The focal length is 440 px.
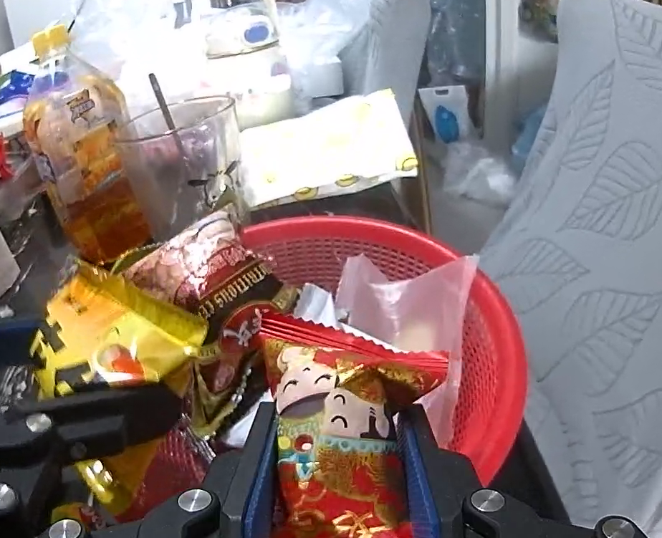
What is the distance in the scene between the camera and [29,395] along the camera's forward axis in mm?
230

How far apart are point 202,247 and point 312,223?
7.1 centimetres

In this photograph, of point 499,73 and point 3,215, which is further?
point 499,73

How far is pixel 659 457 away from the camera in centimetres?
27.4

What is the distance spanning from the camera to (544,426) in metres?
0.40

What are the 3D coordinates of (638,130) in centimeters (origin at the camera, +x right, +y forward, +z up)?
(29.4, 33.6, 14.0)

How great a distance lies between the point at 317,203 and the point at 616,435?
343 mm

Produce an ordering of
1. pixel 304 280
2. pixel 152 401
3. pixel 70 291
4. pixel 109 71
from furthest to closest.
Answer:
pixel 109 71, pixel 304 280, pixel 70 291, pixel 152 401

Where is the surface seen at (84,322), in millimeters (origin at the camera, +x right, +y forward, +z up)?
(-83, 130, -17)

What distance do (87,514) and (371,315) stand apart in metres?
0.15

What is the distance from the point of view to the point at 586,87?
1.282 ft

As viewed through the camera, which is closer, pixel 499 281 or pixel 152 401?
pixel 152 401

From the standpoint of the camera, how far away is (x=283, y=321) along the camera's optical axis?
0.397 feet

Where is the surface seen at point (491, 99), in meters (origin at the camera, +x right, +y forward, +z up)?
(0.697, 1.749, 0.755)

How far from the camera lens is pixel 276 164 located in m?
0.36

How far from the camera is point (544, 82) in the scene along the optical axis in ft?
5.42

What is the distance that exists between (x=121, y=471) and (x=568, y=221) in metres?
0.45

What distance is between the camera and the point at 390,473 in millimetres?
98

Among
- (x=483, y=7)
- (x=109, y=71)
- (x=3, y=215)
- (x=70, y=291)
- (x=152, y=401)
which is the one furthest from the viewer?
(x=483, y=7)

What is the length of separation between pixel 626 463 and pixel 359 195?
342 millimetres

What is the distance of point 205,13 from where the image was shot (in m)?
0.41

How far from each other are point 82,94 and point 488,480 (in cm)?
33.1

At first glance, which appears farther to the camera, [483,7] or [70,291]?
[483,7]
